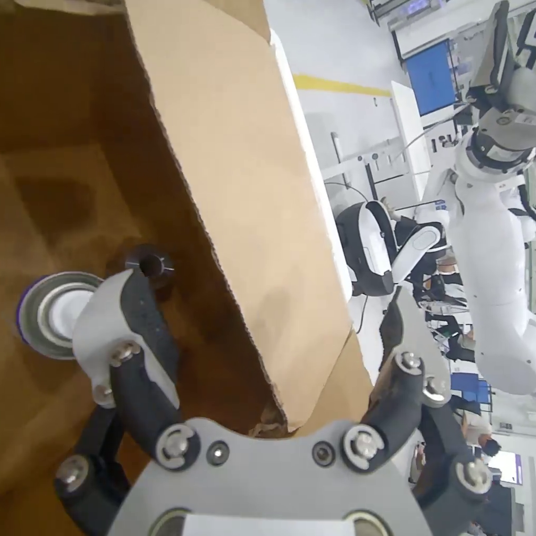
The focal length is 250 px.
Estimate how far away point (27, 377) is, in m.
0.167
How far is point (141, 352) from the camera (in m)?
0.079
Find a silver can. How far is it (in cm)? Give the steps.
Location: (46, 320)
Opposite edges: (38, 352), (68, 271)
Apparent span = sqrt((68 - 38)^2 + (352 - 271)^2) = 86 px
Actual span ≈ 3.9 cm
Depth = focal length * actual span / apparent span = 250 * 3.9 / 86 = 11.3 cm
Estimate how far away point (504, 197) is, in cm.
29.8
